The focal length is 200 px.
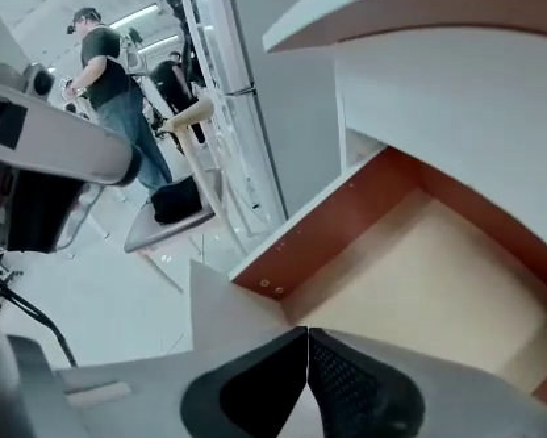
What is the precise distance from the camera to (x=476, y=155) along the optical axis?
62 millimetres

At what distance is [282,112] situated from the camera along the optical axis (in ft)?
1.71

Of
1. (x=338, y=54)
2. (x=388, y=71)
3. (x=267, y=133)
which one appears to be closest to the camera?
(x=388, y=71)

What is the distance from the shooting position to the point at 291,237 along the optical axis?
0.22 meters

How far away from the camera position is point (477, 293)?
124 millimetres

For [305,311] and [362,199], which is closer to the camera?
[362,199]

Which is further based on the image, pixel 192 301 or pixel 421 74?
pixel 192 301

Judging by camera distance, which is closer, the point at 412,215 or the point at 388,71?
the point at 388,71

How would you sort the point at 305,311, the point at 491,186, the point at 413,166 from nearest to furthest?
1. the point at 491,186
2. the point at 413,166
3. the point at 305,311

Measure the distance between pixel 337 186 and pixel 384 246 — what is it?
0.10m

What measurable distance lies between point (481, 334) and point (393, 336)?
0.09 m

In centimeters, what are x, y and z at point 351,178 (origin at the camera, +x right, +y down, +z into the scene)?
(8.2, -4.5, 19.9)

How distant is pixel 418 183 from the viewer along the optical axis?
225mm

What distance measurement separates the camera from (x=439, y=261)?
169mm

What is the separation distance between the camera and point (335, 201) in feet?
0.69

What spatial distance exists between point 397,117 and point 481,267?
0.579 feet

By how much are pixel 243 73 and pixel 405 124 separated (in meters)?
0.48

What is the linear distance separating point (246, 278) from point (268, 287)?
3.9 cm

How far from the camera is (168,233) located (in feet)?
1.89

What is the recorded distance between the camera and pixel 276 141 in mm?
563

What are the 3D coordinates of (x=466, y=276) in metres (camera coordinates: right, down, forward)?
(0.194, 0.058, 0.140)

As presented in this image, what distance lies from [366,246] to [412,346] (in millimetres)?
134

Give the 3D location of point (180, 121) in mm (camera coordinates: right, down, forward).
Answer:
(-210, -215, 416)
